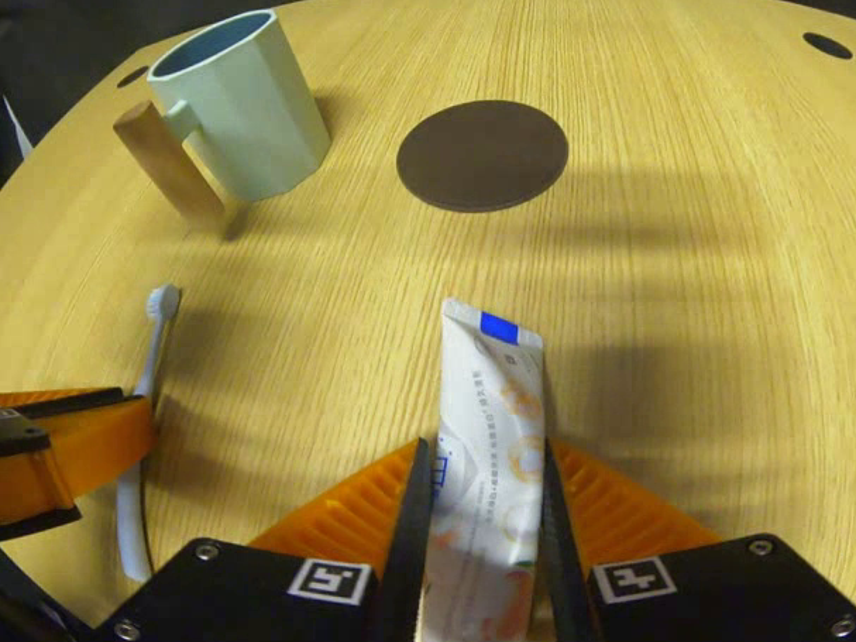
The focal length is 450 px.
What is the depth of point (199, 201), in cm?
18.1
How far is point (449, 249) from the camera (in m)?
0.20
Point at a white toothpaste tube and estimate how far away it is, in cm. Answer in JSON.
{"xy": [490, 428], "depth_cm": 12.6}
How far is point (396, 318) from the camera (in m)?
0.18
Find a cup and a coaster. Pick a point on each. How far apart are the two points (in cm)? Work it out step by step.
Cup: pixel (234, 102), depth ≈ 17.9 cm
Coaster: pixel (481, 155), depth ≈ 22.9 cm
Offset across the image ≈ 11.9 cm
Depth offset = 22.9 - 17.9 = 5.0 cm
Total distance = √(offset across the image² + depth offset²) = √(11.9² + 5.0²) = 12.9 cm
